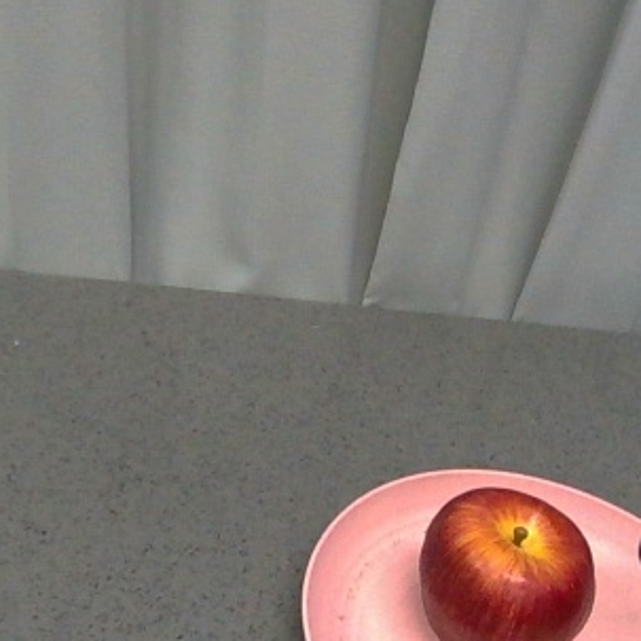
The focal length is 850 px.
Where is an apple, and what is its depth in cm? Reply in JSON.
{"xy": [508, 565], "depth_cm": 37.4}
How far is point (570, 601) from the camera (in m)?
0.37
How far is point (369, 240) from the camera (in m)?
0.70
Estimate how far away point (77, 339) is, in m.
0.65
